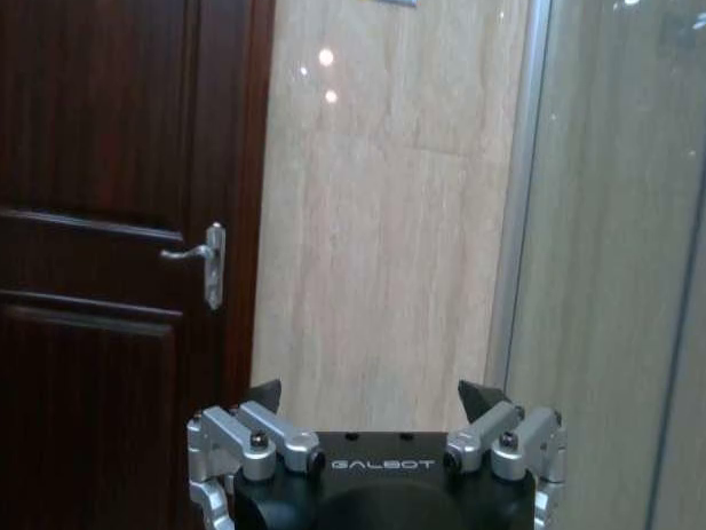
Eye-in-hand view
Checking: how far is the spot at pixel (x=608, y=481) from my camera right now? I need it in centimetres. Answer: 47.5cm
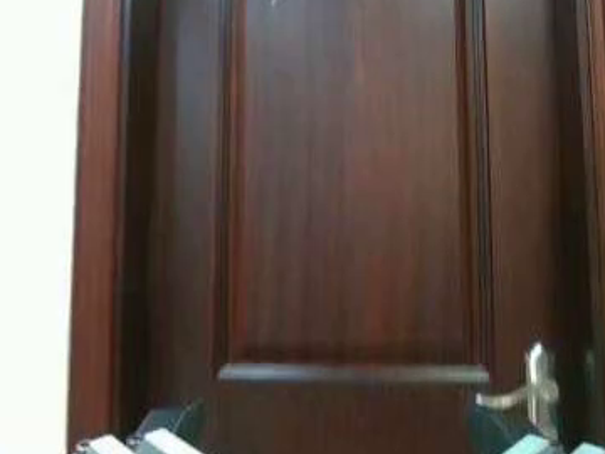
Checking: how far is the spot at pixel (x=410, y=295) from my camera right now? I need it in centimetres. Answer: 84.4cm
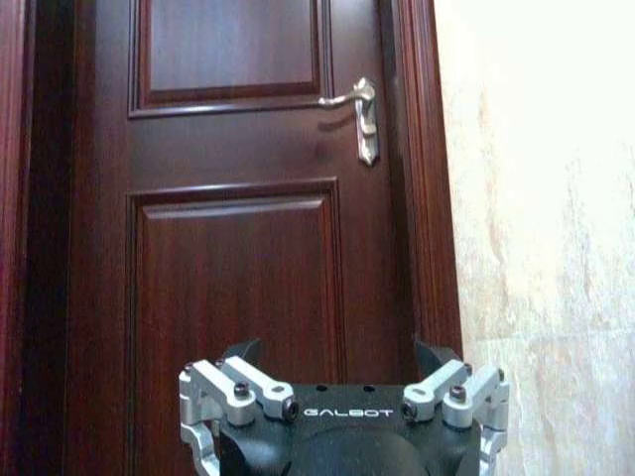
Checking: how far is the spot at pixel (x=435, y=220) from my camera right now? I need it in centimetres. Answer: 57.0cm
